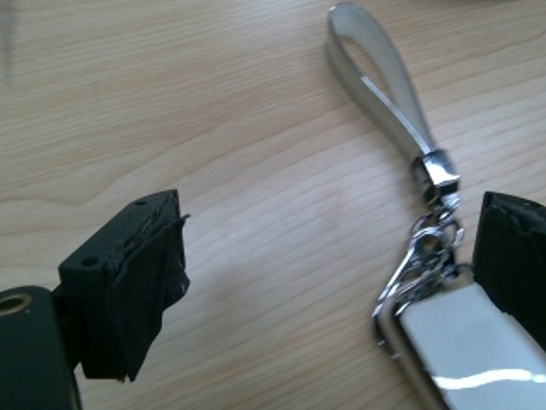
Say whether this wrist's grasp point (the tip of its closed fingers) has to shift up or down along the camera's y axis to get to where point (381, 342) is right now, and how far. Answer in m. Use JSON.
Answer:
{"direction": "down", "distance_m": 0.038}

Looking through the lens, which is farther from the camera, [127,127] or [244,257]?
[127,127]

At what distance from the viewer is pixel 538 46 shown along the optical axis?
158 mm

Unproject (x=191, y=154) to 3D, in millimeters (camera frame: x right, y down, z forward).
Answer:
(-32, -20, 149)

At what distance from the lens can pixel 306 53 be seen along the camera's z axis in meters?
0.163

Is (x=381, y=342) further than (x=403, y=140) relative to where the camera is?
No

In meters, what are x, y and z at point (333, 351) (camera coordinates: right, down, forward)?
(0.020, 0.048, 0.121)

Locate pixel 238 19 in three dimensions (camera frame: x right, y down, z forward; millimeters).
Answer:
(-16, -86, 172)

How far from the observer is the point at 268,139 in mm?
150

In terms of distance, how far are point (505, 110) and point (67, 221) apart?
0.180 m

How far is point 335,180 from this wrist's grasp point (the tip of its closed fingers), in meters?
0.035

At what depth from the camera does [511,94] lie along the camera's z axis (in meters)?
0.151

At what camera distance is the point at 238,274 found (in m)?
0.132

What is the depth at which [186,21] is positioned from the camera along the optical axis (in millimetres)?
174

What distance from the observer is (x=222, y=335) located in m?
0.125

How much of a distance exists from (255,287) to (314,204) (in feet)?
0.123

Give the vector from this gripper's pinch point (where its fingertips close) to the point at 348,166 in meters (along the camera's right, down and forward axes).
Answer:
(0.014, -0.023, 0.031)

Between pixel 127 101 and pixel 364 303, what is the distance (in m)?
0.126

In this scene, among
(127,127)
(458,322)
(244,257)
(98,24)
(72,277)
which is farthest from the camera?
(98,24)

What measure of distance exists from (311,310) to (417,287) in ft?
0.119

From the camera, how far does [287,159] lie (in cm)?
14.6

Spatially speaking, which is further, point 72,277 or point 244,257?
point 244,257

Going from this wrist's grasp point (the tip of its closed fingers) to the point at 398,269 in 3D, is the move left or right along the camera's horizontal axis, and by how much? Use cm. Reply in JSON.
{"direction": "right", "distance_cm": 2.8}

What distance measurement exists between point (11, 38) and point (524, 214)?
0.706ft

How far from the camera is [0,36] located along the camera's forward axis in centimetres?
17.6

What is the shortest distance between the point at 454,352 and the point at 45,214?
15.1cm

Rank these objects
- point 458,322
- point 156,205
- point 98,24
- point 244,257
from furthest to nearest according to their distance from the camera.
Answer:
1. point 98,24
2. point 244,257
3. point 458,322
4. point 156,205
